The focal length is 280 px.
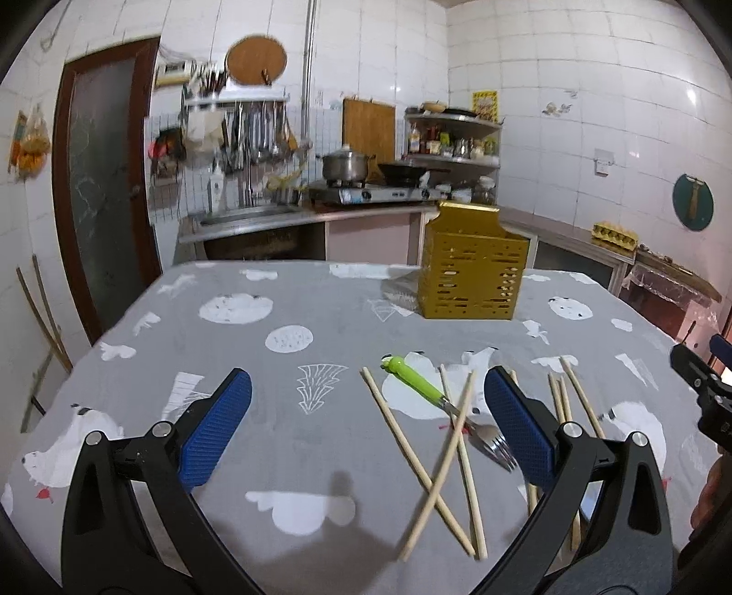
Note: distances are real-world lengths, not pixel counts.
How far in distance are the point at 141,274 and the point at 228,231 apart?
836mm

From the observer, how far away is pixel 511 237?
409 millimetres

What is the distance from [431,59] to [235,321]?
2521mm

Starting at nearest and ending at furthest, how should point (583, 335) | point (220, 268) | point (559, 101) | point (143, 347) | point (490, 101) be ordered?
point (143, 347) < point (583, 335) < point (220, 268) < point (559, 101) < point (490, 101)

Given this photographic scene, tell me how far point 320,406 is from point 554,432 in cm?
22.4

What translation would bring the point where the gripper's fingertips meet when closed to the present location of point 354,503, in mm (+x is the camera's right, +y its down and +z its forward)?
(-8, 118, 32)

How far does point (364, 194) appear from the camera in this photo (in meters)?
1.31

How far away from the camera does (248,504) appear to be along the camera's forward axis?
0.491 feet

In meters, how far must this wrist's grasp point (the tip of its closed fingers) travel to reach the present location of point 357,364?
0.19

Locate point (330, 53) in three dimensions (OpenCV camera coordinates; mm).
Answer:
(-228, -1528, 1322)

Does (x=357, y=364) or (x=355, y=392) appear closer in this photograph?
(x=355, y=392)

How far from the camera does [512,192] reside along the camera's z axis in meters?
1.83

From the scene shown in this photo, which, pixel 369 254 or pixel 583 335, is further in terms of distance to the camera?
pixel 369 254

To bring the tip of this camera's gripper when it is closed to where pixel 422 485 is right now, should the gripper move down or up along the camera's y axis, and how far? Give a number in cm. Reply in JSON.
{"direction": "down", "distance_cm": 11.3}

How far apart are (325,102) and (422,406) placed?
70.72 inches

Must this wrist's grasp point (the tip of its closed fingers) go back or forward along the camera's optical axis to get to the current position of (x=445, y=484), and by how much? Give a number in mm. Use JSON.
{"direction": "forward", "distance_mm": 45}

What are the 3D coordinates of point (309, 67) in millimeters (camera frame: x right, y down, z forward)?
(-341, -1364, 1296)

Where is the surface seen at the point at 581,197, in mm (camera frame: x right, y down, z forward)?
(1421, -623, 1387)

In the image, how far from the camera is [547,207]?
5.321 feet

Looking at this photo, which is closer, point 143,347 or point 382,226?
point 143,347

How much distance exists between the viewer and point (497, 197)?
1.95 m

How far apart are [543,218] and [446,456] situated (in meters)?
1.90

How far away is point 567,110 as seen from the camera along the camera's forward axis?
1.24m

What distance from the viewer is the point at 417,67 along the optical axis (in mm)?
1702

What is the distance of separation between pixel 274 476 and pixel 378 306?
0.30m

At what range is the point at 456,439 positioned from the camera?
0.675 feet

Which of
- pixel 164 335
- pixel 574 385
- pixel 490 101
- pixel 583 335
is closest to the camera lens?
pixel 574 385
